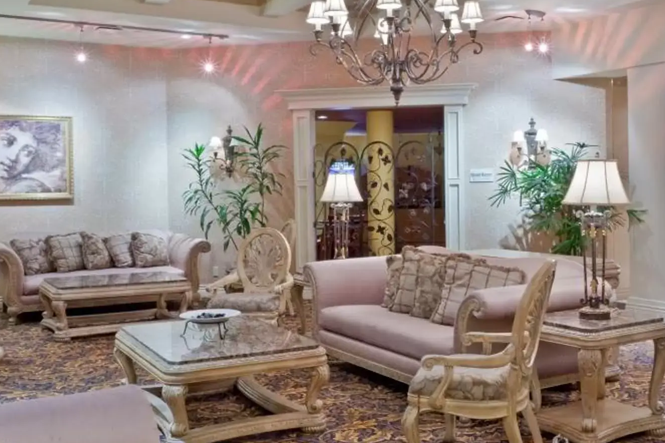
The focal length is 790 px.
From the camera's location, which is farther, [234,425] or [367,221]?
[367,221]

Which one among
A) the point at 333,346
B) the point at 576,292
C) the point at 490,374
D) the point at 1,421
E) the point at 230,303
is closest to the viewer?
the point at 1,421

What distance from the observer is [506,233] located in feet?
27.7

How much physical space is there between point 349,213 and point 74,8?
3.84 metres

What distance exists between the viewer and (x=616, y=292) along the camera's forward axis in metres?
8.17

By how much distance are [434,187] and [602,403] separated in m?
5.98

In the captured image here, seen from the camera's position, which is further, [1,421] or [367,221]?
[367,221]

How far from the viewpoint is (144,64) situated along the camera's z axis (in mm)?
9289

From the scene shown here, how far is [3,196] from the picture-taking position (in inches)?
344

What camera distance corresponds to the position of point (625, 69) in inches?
294

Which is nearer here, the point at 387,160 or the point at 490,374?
the point at 490,374

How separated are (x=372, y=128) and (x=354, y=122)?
3.43 feet

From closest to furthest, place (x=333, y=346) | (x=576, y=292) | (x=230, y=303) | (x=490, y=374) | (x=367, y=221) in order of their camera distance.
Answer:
1. (x=490, y=374)
2. (x=576, y=292)
3. (x=333, y=346)
4. (x=230, y=303)
5. (x=367, y=221)

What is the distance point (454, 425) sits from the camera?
408 centimetres

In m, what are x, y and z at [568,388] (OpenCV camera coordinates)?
(1.51, 1.05, 4.97)

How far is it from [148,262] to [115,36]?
2495 mm

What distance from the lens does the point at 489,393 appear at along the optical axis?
3.59 metres

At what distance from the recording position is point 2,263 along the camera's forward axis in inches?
309

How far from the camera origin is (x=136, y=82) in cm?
928

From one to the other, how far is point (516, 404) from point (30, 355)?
14.2 ft

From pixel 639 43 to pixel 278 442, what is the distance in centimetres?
518

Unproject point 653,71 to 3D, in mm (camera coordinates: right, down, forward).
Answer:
(3004, -1404, 7125)

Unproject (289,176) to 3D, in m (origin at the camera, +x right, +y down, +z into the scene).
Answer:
(-0.47, -0.52, 9.02)
